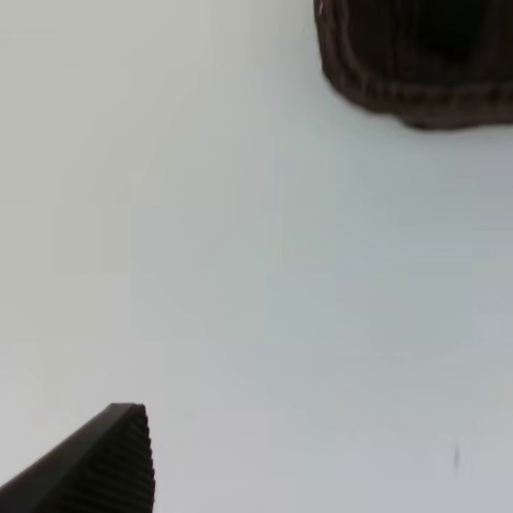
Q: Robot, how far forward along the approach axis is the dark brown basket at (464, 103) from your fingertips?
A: ~0.186 m.
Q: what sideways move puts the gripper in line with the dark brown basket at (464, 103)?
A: Right 0.051 m.
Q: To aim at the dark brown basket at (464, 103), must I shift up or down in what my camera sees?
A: Up.
